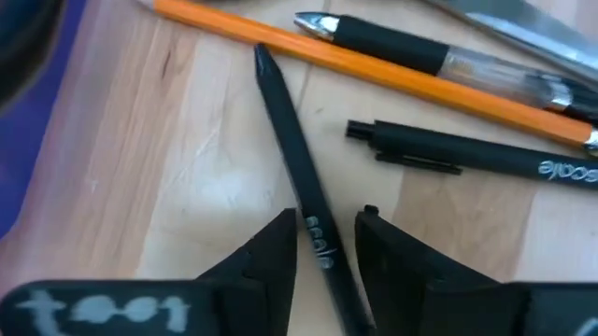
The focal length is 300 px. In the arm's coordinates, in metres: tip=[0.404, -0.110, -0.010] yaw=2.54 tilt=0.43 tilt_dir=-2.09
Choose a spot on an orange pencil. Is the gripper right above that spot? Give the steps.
Orange pencil: pixel (392, 83)
Spot straight below the gripper: (328, 223)
Gap right in the image ≈ 0.021 m
Gap up in the image ≈ 0.047 m
Image right, in the arm's axes = (cos(yaw), sin(yaw)) = (cos(2.54), sin(2.54)) = (-0.824, 0.566)
Image up, in the arm's axes = (-sin(yaw), cos(yaw)) = (-0.566, -0.824)
Move = gap right * image right + gap up * image up = 0.021 * (-0.824, 0.566) + 0.047 * (-0.566, -0.824) = (-0.044, -0.027) m
Goal = tip + move = (0.404, -0.110) + (-0.044, -0.027) = (0.360, -0.137) m
Length of the move = sqrt((-0.044)^2 + (-0.027)^2) = 0.052 m
Lined up (within 0.02 m)? 0.052 >= 0.02, so no
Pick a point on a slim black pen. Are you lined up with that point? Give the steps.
Slim black pen: pixel (298, 182)
Spot straight below the gripper: (328, 223)
Gap right in the image ≈ -0.010 m
Gap up in the image ≈ 0.015 m
Image right, in the arm's axes = (cos(yaw), sin(yaw)) = (cos(2.54), sin(2.54)) = (-0.824, 0.566)
Image up, in the arm's axes = (-sin(yaw), cos(yaw)) = (-0.566, -0.824)
Move = gap right * image right + gap up * image up = -0.010 * (-0.824, 0.566) + 0.015 * (-0.566, -0.824) = (0.000, -0.018) m
Goal = tip + move = (0.404, -0.110) + (0.000, -0.018) = (0.404, -0.128) m
Length of the move = sqrt(0.000^2 + (-0.018)^2) = 0.018 m
Lined up (within 0.02 m)? 0.018 < 0.02, so yes
